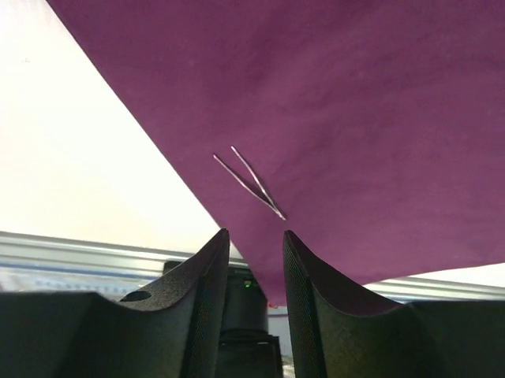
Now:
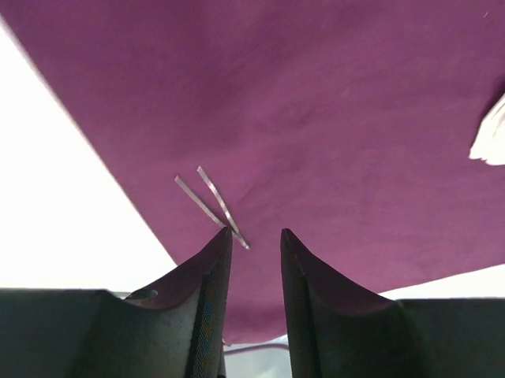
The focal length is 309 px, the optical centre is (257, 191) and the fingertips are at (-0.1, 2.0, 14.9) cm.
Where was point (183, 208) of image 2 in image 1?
[223, 182]
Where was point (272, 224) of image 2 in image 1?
[305, 197]
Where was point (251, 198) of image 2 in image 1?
[282, 174]
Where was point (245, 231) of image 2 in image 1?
[280, 204]
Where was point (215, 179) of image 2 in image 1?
[247, 157]
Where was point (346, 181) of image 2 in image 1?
[375, 158]
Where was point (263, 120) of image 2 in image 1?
[284, 104]
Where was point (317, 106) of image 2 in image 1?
[334, 88]
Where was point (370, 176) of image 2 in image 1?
[399, 153]
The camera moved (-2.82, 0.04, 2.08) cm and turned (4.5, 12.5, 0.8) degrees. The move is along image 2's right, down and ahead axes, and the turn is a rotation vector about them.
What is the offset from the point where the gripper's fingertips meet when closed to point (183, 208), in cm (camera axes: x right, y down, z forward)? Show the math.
Same point in image 1: (223, 182)
Lens distortion: small
With the camera's turn undone = (223, 182) rotated by (-4.5, -12.5, -0.8) degrees = (152, 208)
Shift in x = 152 - 183 = -31 px
Pixels from centre = 152 - 257 = -105 px
Depth = (focal length * move right - pixels from centre * move ahead) / shift = (309 * (-2.82) - (-105) * 2.08) / (-31) = (-871.38 - (-218.4)) / (-31) = -652.98 / (-31) = 21.1 cm
Right of the camera = (x - centre x) * depth / focal length = (183 - 257) * 21.1 / 309 = -5.1 cm
Down from the camera = (y - centre y) * depth / focal length = (208 - 191) * 21.1 / 309 = 1.2 cm
Offset = (right, down, depth) - fingertips = (-5.1, 1.2, 21.1) - (-0.1, 2.0, 14.9) = (-5.0, -0.8, 6.2) cm
Between the fingers? no
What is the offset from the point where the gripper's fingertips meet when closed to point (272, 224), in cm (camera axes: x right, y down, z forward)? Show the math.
Same point in image 1: (305, 197)
Lens distortion: small
With the camera's turn undone = (305, 197) rotated by (-4.5, -12.5, -0.8) degrees = (237, 221)
Shift in x = 237 - 272 = -35 px
Pixels from centre = 237 - 257 = -20 px
Depth = (focal length * move right - pixels from centre * move ahead) / shift = (309 * (-2.82) - (-20) * 2.08) / (-35) = (-871.38 - (-41.6)) / (-35) = -829.78 / (-35) = 23.7 cm
Right of the camera = (x - centre x) * depth / focal length = (272 - 257) * 23.7 / 309 = 1.2 cm
Down from the camera = (y - centre y) * depth / focal length = (224 - 191) * 23.7 / 309 = 2.5 cm
Offset = (right, down, depth) - fingertips = (1.2, 2.5, 23.7) - (-0.1, 2.0, 14.9) = (1.3, 0.5, 8.8) cm
Between the fingers? no
